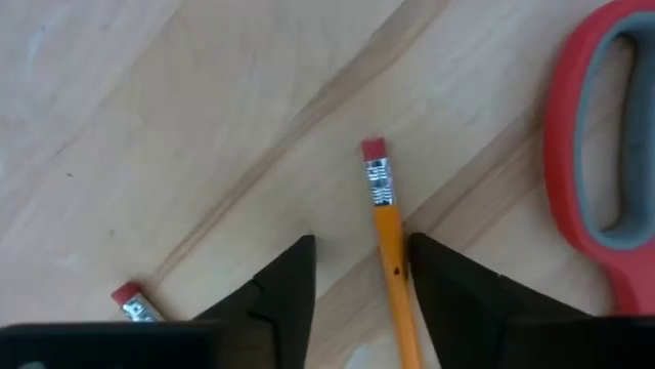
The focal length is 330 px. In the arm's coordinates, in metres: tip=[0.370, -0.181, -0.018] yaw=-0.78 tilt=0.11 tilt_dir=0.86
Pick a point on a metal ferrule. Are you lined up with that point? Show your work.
Metal ferrule: at (379, 187)
Where the gripper would land: (360, 245)
Error right in the picture: about 0.003 m
Error up in the picture: about 0.024 m
Picture right, in the arm's axes = (cos(yaw), sin(yaw)) = (cos(-0.78), sin(-0.78)) = (0.711, -0.703)
Picture up, in the arm's axes = (-sin(yaw), cos(yaw)) = (0.703, 0.711)
Move = error right * picture right + error up * picture up = 0.003 * (0.711, -0.703) + 0.024 * (0.703, 0.711) = (0.019, 0.015) m
Target = tip + move = (0.370, -0.181) + (0.019, 0.015) = (0.389, -0.166) m
Distance to move = sqrt(0.019^2 + 0.015^2) = 0.024 m
Lined up (within 0.02 m)? 0.024 >= 0.02, so no
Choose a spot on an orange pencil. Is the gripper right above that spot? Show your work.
Orange pencil: at (394, 271)
Where the gripper would land: (360, 245)
Error right in the picture: about 0.008 m
Error up in the picture: about 0.001 m
Picture right, in the arm's axes = (cos(yaw), sin(yaw)) = (cos(-0.78), sin(-0.78)) = (0.711, -0.703)
Picture up, in the arm's axes = (-sin(yaw), cos(yaw)) = (0.703, 0.711)
Move = error right * picture right + error up * picture up = 0.008 * (0.711, -0.703) + 0.001 * (0.703, 0.711) = (0.006, -0.005) m
Target = tip + move = (0.370, -0.181) + (0.006, -0.005) = (0.376, -0.186) m
Distance to move = sqrt(0.006^2 + (-0.005)^2) = 0.008 m
Lined up (within 0.02 m)? 0.008 < 0.02, so yes
